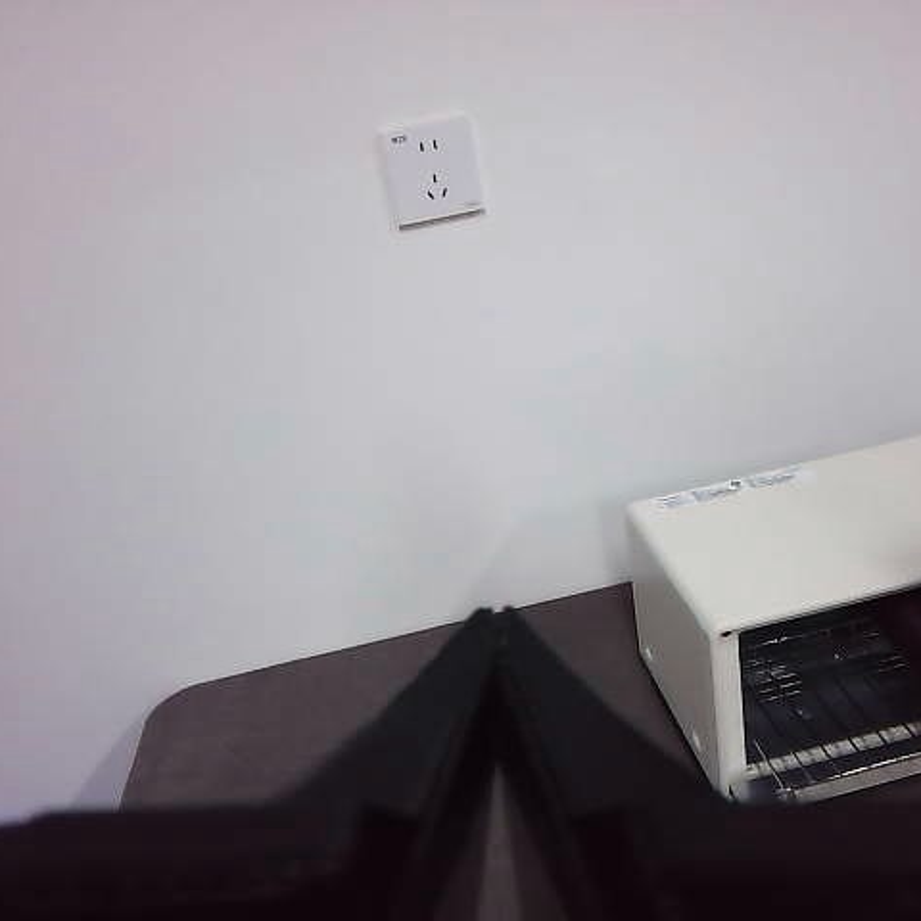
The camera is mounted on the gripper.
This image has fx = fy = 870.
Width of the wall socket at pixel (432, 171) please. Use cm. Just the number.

9.3

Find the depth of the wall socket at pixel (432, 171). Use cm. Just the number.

83.1

